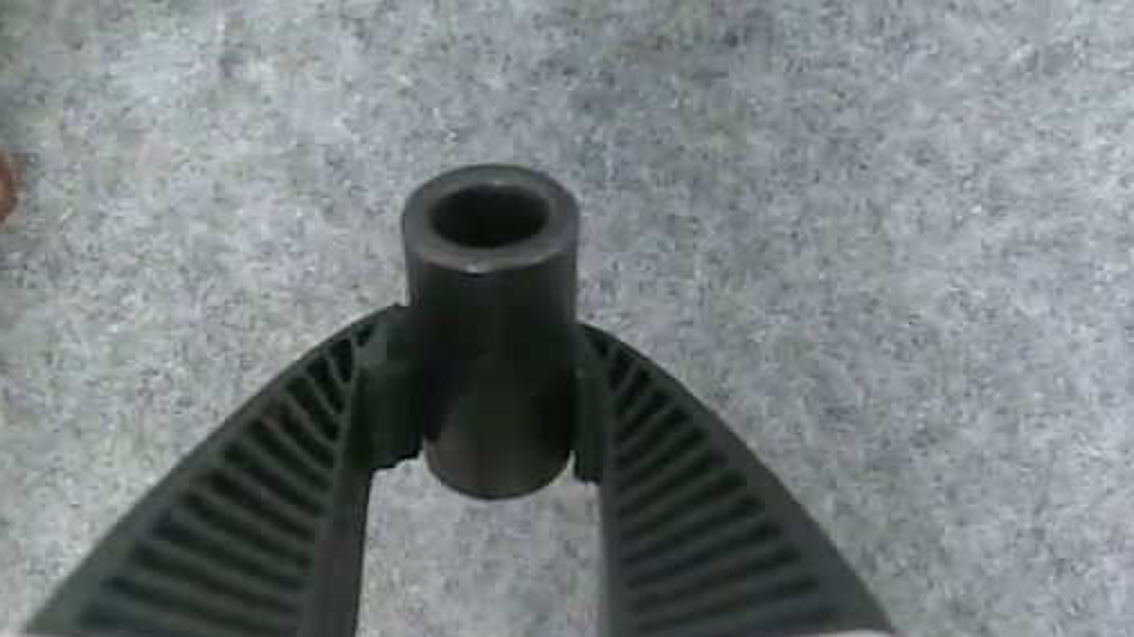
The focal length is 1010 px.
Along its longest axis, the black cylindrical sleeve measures 4 cm.
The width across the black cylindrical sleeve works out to 2 cm.
